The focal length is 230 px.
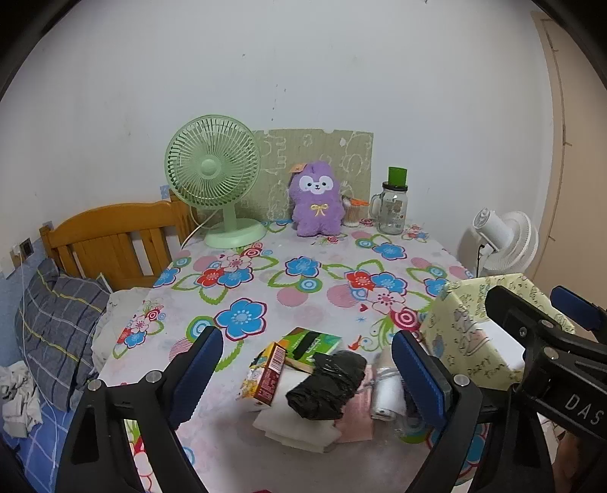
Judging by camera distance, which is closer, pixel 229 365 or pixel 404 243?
pixel 229 365

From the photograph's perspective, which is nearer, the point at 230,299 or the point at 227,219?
the point at 230,299

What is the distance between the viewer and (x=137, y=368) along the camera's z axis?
0.804 ft

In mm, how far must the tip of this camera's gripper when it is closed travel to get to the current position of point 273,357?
124

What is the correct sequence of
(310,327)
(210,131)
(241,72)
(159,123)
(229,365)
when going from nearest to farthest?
(229,365) < (310,327) < (210,131) < (241,72) < (159,123)

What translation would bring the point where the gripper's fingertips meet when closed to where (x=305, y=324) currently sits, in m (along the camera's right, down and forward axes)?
(0.000, 0.054, 0.210)

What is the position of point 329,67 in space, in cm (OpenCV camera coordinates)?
(6.7, -57.7, 49.7)

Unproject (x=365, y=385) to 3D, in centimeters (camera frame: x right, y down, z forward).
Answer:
(6.4, 13.0, 22.3)

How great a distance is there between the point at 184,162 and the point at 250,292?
1.011 ft

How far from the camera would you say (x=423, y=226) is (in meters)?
0.779

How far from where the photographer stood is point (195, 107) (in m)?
0.522

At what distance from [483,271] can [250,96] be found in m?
1.000

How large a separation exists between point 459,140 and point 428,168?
0.603 ft

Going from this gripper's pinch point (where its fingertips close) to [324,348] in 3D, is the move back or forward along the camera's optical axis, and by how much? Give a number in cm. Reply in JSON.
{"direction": "forward", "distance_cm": 11.9}

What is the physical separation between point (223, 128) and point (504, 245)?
36.81 inches

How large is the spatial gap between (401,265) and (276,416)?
40.4cm

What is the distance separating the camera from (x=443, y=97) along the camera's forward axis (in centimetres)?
53.5

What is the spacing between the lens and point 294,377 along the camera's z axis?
0.229 metres

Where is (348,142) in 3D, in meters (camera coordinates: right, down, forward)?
(0.127, -0.368, 0.627)

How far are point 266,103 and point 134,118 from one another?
449 millimetres

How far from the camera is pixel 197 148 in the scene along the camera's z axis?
398mm

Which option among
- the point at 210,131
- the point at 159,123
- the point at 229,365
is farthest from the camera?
the point at 159,123

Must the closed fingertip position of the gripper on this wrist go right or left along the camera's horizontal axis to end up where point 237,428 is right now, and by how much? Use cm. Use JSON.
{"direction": "left", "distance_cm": 7.3}

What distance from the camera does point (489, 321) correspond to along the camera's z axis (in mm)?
297

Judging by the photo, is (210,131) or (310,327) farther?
(210,131)

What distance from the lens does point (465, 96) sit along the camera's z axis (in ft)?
1.712

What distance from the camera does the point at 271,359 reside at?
22.9 cm
